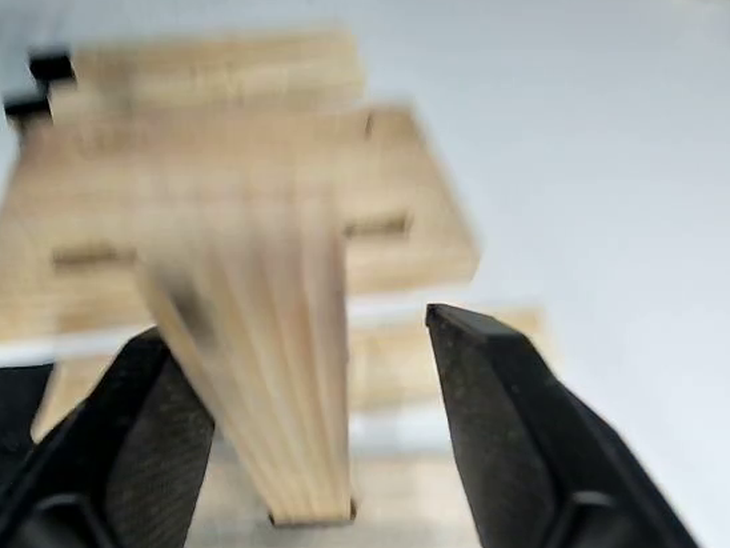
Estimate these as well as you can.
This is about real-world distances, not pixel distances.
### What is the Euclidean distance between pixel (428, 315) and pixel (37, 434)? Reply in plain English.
approx 5.8 inches

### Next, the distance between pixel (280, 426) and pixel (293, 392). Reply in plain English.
My estimate is 0.4 inches.

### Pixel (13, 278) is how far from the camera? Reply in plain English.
Maybe 6.4 inches.

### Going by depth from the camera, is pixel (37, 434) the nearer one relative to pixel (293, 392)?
Nope

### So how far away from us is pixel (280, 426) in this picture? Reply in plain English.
Close to 3.1 inches.

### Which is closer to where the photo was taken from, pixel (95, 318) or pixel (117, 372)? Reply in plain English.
That's pixel (117, 372).

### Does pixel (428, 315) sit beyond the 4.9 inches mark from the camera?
Nope

